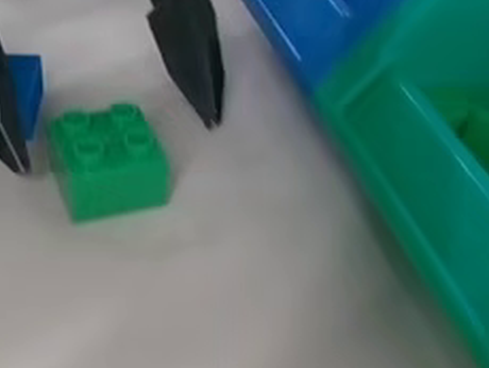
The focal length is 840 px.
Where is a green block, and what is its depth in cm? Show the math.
Pixel: (107, 158)
Endpoints: (55, 171), (163, 149)
Apparent size = √((163 - 55)² + (171 - 149)²) = 110 px
Actual size ≈ 3.4 cm
Depth = focal length × actual size / apparent size = 840 × 3.4 / 110 = 26.0 cm
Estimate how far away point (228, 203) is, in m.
0.274
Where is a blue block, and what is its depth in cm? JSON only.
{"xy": [28, 67], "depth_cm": 28.2}
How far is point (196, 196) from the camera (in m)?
0.276
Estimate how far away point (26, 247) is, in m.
0.258
